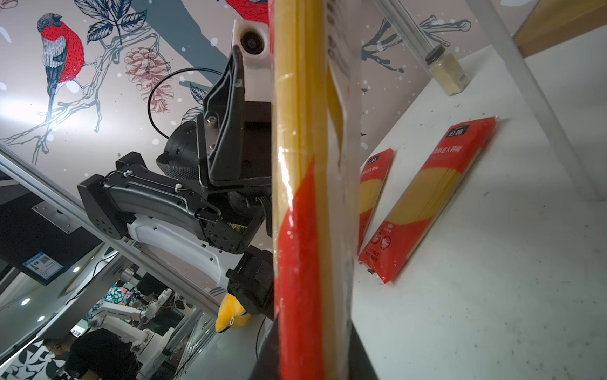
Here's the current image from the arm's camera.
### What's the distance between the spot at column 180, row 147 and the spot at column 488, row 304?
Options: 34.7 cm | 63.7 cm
34.7 cm

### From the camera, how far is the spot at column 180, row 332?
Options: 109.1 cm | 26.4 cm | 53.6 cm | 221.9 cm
109.1 cm

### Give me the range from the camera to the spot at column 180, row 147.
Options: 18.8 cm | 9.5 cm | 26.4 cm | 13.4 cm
26.4 cm

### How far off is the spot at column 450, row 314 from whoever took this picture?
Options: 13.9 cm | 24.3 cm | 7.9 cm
24.3 cm

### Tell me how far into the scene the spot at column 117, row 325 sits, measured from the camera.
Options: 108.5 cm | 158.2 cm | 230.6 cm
108.5 cm

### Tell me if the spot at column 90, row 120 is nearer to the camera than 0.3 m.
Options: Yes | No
No

